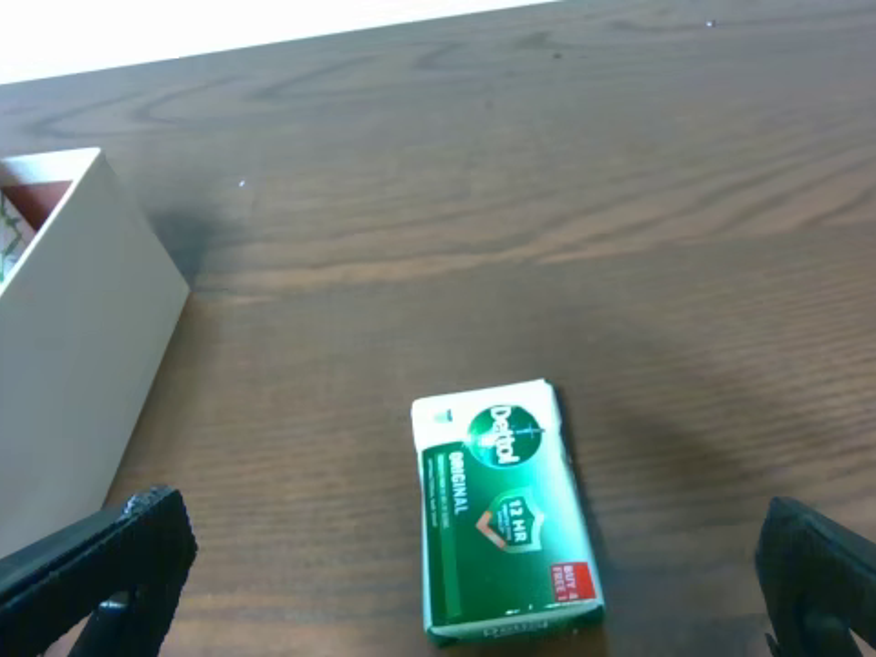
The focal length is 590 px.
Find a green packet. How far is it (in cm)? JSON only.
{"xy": [510, 566], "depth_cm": 18.7}
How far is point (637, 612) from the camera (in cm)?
19.8
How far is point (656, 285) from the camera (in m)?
0.295
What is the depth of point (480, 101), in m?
0.435
